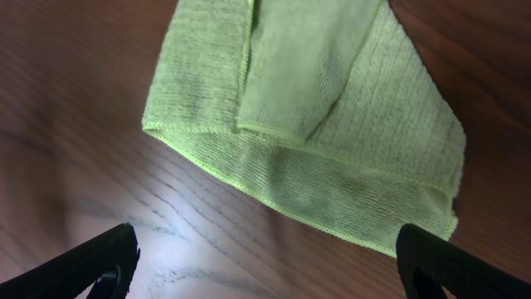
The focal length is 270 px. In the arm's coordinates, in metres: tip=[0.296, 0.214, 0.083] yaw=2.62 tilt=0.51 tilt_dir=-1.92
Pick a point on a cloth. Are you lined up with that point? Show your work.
Cloth: pixel (297, 104)
Where the gripper would land: (275, 211)
Gap right in the picture ≈ 0.014 m
Gap up in the picture ≈ 0.064 m
Picture right, in the arm's axes = (cos(yaw), sin(yaw)) = (cos(2.62), sin(2.62)) = (-0.867, 0.498)
Picture up, in the arm's axes = (-sin(yaw), cos(yaw)) = (-0.498, -0.867)
Move = gap right · picture right + gap up · picture up = 0.014 · (-0.867, 0.498) + 0.064 · (-0.498, -0.867) = (-0.044, -0.049) m
New position = tip + move = (0.296, 0.214) + (-0.044, -0.049) = (0.252, 0.165) m
Length of the move = √((-0.044)² + (-0.049)²) = 0.066 m
Lined up (within 0.02 m)? 0.066 ≥ 0.02, so no
